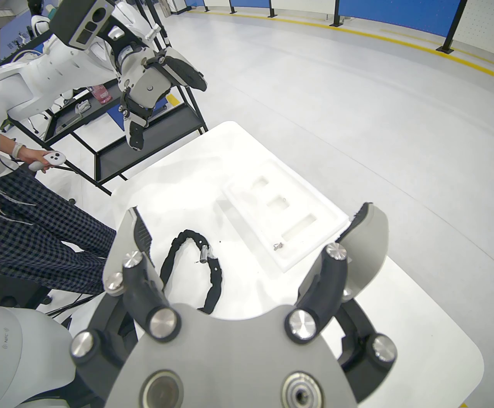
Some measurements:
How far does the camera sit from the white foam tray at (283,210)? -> 49.8 centimetres.
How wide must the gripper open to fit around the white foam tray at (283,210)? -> 20.5 centimetres.
